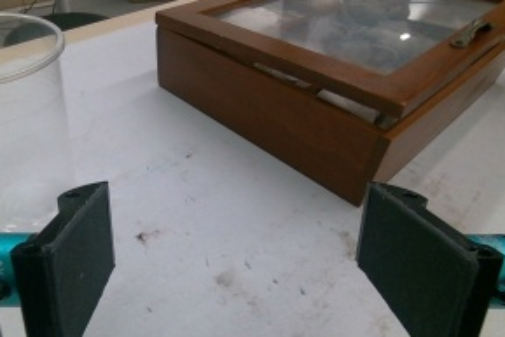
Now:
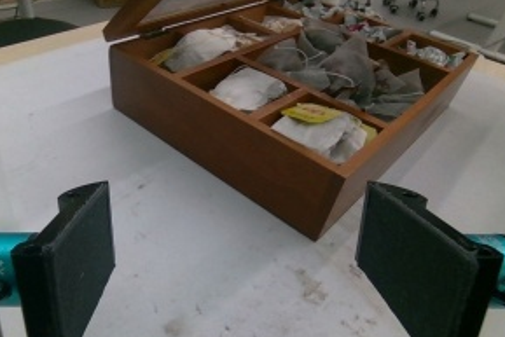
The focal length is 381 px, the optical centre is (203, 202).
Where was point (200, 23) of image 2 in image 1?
[243, 3]
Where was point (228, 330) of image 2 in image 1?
[275, 283]
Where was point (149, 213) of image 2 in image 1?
[197, 180]
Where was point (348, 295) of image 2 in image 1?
hidden
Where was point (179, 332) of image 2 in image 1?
[229, 283]
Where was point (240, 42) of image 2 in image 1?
[281, 19]
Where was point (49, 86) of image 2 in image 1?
[98, 67]
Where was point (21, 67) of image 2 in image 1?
[71, 50]
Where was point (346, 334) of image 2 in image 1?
hidden
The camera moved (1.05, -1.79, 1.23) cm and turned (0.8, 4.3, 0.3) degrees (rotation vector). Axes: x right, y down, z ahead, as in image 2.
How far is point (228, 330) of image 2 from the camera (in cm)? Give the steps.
In image 1: (275, 283)
Lens distortion: small
Without the rotation = (275, 283) rotated by (-0.8, -4.3, -0.3) degrees = (246, 287)
Parallax in y = 287 - 330 = -43 px
Pixels from centre = 287 - 202 = 85 px
Depth = (focal length · move down - pixels from centre · move ahead) / parallax = (381 · (-1.79) - 85 · 1.23) / (-43) = (-681.99 - 104.55) / (-43) = -786.54 / (-43) = 18.3 cm
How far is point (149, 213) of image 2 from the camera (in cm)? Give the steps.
In image 1: (197, 180)
Lens distortion: small
Without the rotation = (197, 180) rotated by (-0.8, -4.3, -0.3) degrees = (168, 185)
Parallax in y = 185 - 213 = -28 px
Pixels from centre = 185 - 202 = -17 px
Depth = (focal length · move down - pixels from centre · move ahead) / parallax = (381 · (-1.79) - (-17) · 1.23) / (-28) = (-681.99 - (-20.91)) / (-28) = -661.08 / (-28) = 23.6 cm
